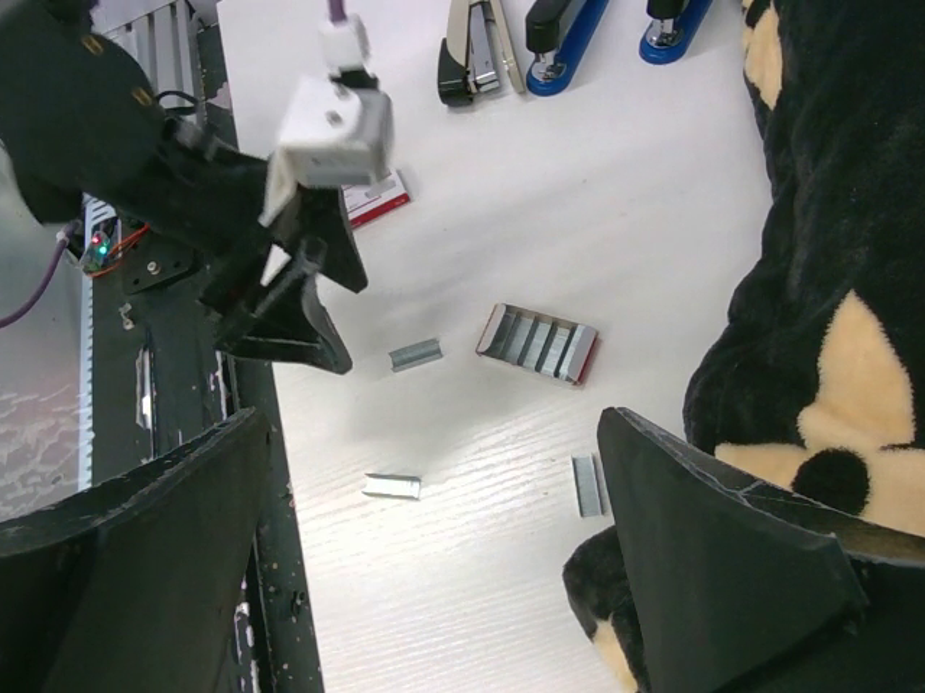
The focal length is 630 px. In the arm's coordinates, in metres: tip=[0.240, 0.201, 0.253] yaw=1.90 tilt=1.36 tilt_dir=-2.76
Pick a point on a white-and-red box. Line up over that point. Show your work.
White-and-red box: at (372, 201)
Spot straight below the gripper: (539, 561)
Error right in the image ≈ -0.112 m
Error up in the image ≈ 0.279 m
Image right, in the arm's axes = (cos(yaw), sin(yaw)) = (cos(1.90), sin(1.90)) = (-0.323, 0.946)
Image up, in the arm's axes = (-sin(yaw), cos(yaw)) = (-0.946, -0.323)
Move = error right × image right + error up × image up = -0.112 × (-0.323, 0.946) + 0.279 × (-0.946, -0.323) = (-0.228, -0.196) m
New position = tip + move = (0.240, 0.201) + (-0.228, -0.196) = (0.012, 0.005) m
Length of the move = √((-0.228)² + (-0.196)²) = 0.301 m
Lined up to begin with (within 0.02 m)? 0.301 ≥ 0.02, so no
